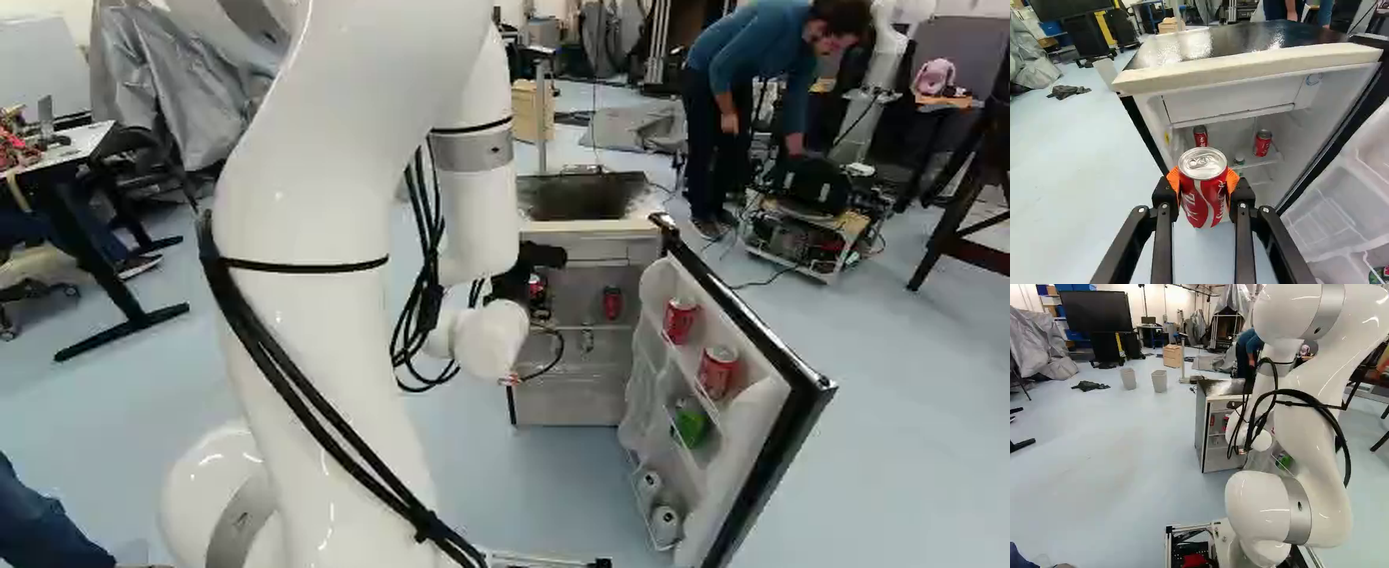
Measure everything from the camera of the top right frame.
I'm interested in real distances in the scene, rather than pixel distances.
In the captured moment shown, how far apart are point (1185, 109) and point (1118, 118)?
1660mm

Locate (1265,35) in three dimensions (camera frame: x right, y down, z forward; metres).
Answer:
(0.140, -0.260, 0.321)

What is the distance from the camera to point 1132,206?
91.6 cm

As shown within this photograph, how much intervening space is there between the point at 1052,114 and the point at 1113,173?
5.507 feet

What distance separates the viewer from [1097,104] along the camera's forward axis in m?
1.935

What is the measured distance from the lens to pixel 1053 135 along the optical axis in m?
1.532

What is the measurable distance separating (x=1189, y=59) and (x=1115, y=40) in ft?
17.337

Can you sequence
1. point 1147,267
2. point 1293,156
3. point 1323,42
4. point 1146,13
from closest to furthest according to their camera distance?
point 1323,42
point 1293,156
point 1147,267
point 1146,13

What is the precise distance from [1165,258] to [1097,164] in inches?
55.68

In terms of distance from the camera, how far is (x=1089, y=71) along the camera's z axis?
119.65 inches

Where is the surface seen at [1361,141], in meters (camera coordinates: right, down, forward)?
(0.276, -0.012, 0.242)

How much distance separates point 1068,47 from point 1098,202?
564.8cm

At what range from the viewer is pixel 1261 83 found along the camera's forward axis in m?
0.308

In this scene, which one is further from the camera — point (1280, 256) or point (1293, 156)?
point (1293, 156)

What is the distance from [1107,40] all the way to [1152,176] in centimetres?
487.6

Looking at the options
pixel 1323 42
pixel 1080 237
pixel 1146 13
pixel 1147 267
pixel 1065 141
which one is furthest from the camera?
pixel 1146 13

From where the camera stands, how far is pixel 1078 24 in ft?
9.152

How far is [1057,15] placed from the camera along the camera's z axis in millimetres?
2550

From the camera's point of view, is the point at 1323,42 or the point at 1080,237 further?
the point at 1080,237

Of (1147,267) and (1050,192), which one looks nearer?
(1147,267)

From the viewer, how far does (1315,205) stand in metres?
0.387

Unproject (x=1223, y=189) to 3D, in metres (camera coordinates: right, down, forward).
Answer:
(0.023, 0.053, 0.181)

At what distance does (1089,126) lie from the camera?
5.171 ft
